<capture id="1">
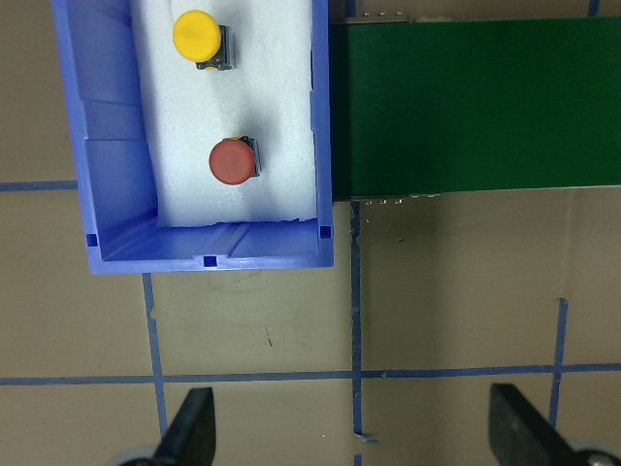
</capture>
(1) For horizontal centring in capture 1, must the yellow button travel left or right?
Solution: Right.
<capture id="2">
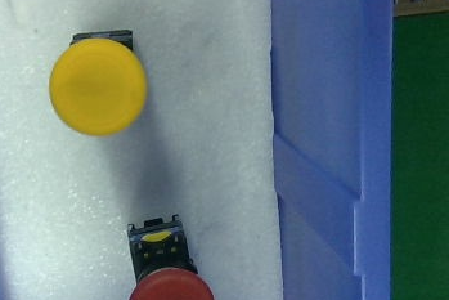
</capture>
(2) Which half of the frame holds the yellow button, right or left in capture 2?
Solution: Left.
